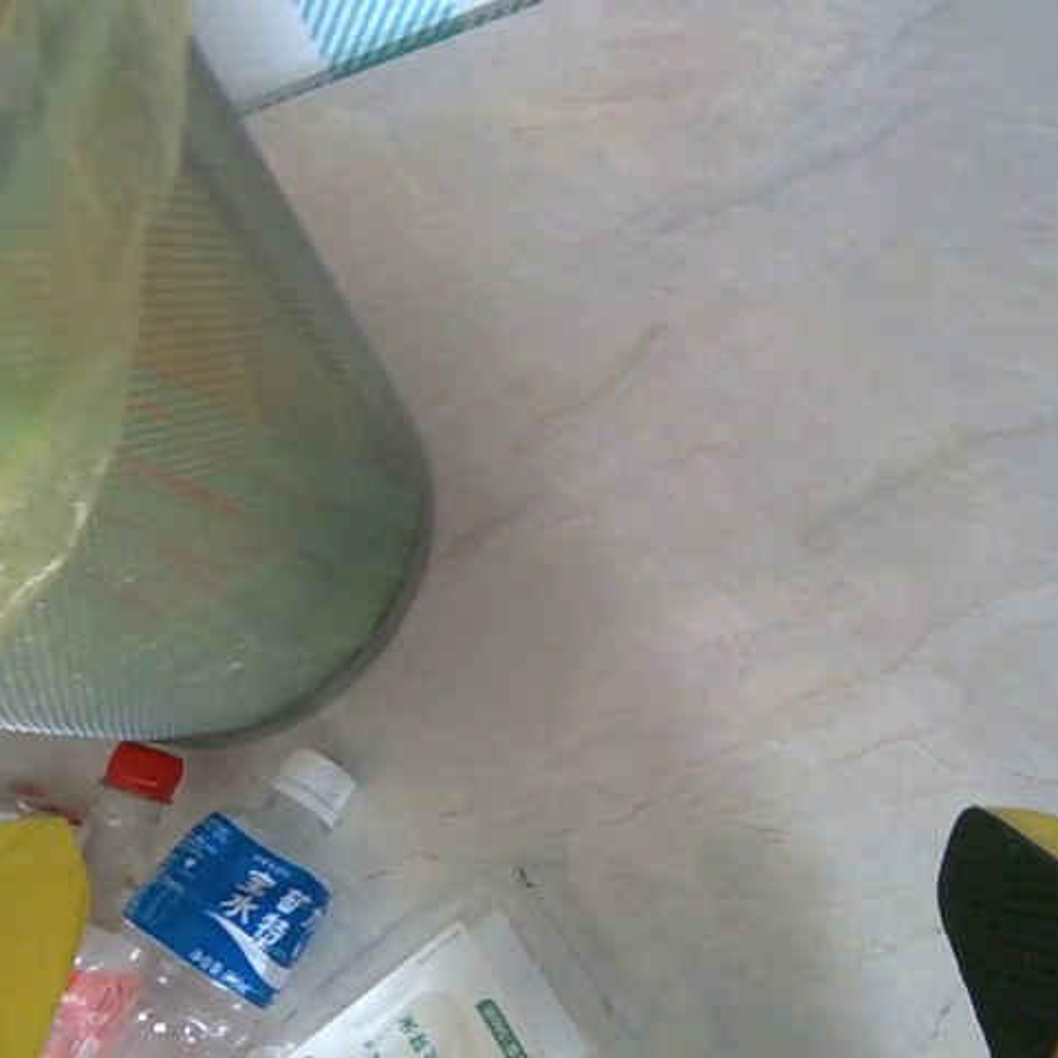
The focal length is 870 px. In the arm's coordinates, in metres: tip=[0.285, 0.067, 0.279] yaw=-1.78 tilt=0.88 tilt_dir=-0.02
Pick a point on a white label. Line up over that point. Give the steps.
White label: pixel (444, 1003)
Going straight down, the gripper lands at: (670, 885)
Error right in the picture ≈ -0.075 m
Error up in the picture ≈ -0.036 m
Picture right, in the arm's axes = (cos(yaw), sin(yaw)) = (cos(-1.78), sin(-1.78)) = (-0.208, -0.978)
Picture up, in the arm's axes = (-sin(yaw), cos(yaw)) = (0.978, -0.208)
Move = error right * picture right + error up * picture up = -0.075 * (-0.208, -0.978) + (-0.036) * (0.978, -0.208) = (-0.020, 0.081) m
Goal = tip + move = (0.285, 0.067) + (-0.020, 0.081) = (0.265, 0.148) m
Length of the move = sqrt((-0.020)^2 + 0.081^2) = 0.083 m
Lined up before moving (within 0.02 m)? 0.083 >= 0.02, so no
